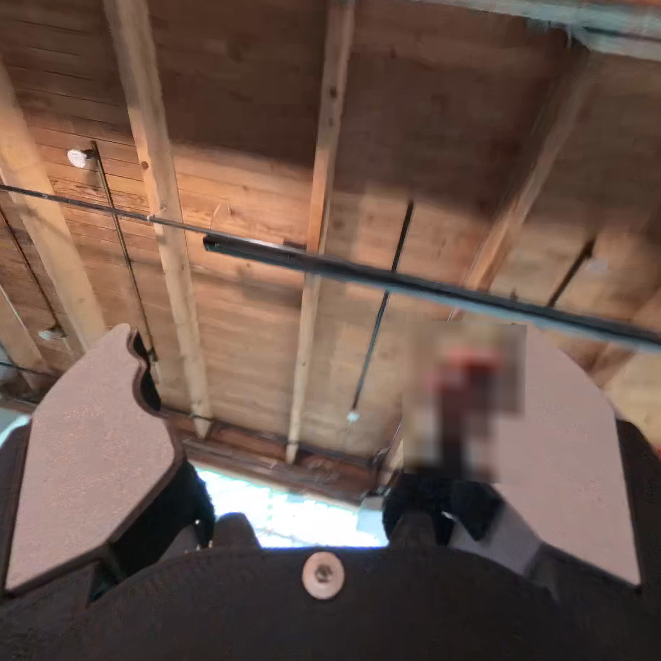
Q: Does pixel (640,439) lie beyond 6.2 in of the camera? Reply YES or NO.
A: NO
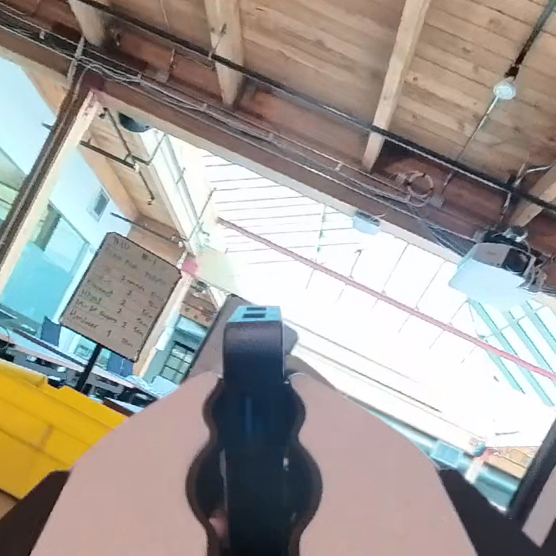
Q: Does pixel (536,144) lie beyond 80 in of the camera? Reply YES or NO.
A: YES
